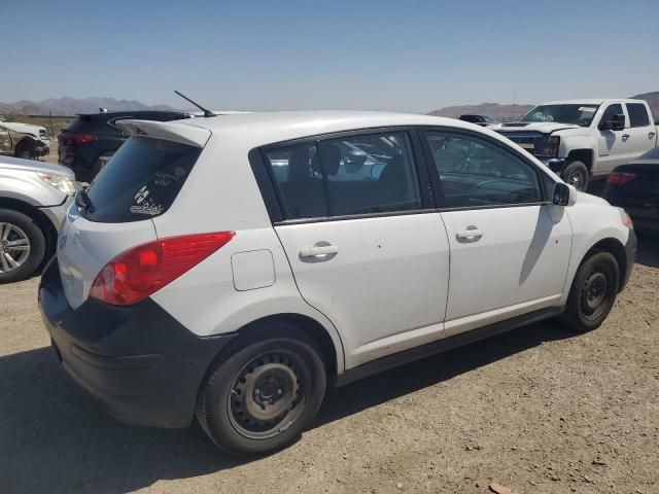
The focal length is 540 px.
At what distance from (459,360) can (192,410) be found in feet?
6.90

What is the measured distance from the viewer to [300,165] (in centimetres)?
278

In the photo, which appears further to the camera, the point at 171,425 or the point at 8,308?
the point at 8,308

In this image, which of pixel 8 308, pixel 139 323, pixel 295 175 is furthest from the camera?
pixel 8 308

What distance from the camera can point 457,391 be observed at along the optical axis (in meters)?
3.43

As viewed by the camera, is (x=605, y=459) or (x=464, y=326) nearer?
(x=605, y=459)

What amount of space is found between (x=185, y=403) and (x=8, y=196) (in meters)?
3.94

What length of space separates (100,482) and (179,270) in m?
1.15

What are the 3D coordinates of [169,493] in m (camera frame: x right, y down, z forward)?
(-0.75, 1.16, 2.52)

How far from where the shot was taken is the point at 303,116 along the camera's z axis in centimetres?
300

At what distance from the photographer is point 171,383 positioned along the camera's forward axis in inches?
94.6

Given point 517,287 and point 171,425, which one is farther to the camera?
point 517,287

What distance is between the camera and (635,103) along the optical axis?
37.8 ft

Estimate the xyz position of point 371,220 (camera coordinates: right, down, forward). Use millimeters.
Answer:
(226, -142, 2902)

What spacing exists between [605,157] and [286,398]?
9.98 metres

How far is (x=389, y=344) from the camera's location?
3.07 m

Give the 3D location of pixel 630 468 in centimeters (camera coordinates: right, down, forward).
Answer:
(153, 113, 272)

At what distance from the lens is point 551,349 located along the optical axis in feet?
13.3

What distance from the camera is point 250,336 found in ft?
8.38

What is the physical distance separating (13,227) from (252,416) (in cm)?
392

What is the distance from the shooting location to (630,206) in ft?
22.2

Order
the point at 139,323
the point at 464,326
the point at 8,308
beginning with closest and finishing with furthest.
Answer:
the point at 139,323 < the point at 464,326 < the point at 8,308

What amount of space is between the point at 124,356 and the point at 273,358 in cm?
72
